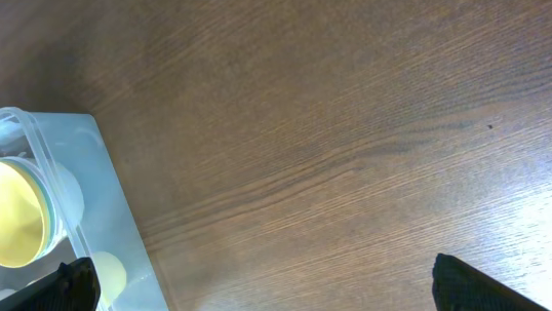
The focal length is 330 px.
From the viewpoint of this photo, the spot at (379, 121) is 12.0 in away.
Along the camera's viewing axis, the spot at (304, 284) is 13.8 in out.
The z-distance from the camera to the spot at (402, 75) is 11.6 in.
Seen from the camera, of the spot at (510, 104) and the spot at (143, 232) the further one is the spot at (143, 232).
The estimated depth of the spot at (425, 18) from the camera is 11.2 in.
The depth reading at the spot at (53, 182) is 11.3 in.
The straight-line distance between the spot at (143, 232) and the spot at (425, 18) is 14.3 in.
